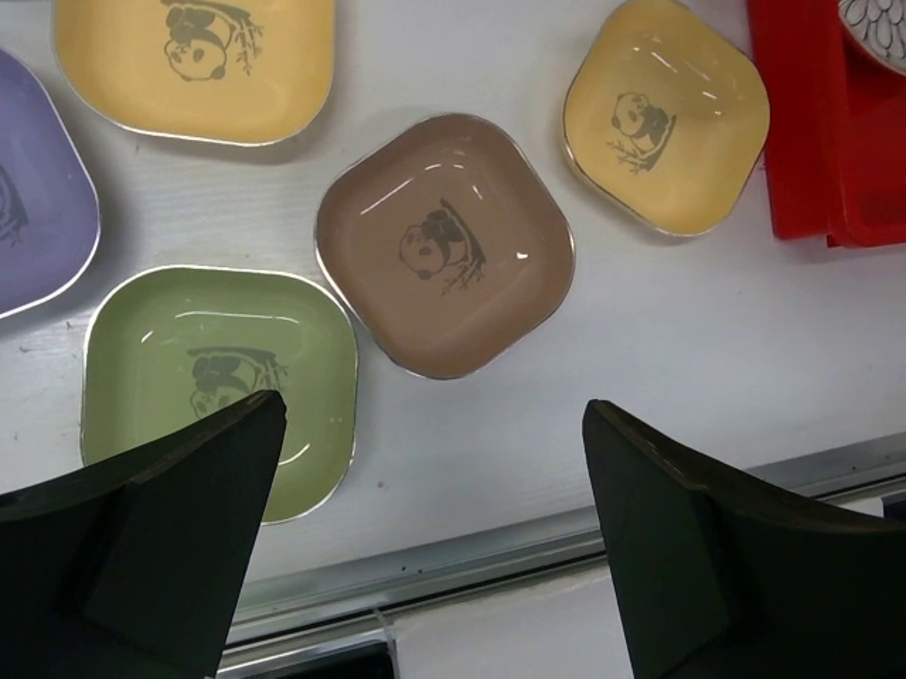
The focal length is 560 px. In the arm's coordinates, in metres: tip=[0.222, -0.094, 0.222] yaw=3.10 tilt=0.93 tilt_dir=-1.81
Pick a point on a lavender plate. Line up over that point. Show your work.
Lavender plate: pixel (29, 186)
Spot straight below the gripper: (359, 378)
Error right in the picture ≈ -0.186 m
Error up in the picture ≈ 0.108 m
Picture right, in the arm's axes = (cos(yaw), sin(yaw)) = (cos(3.10), sin(3.10)) = (-0.999, 0.042)
Picture up, in the arm's axes = (-sin(yaw), cos(yaw)) = (-0.042, -0.999)
Move = error right × picture right + error up × picture up = -0.186 × (-0.999, 0.042) + 0.108 × (-0.042, -0.999) = (0.181, -0.116) m
Goal = tip + move = (0.222, -0.094) + (0.181, -0.116) = (0.403, -0.210) m
Length of the move = √(0.181² + (-0.116)²) = 0.215 m
Lined up already (within 0.02 m)? 0.215 ≥ 0.02, so no
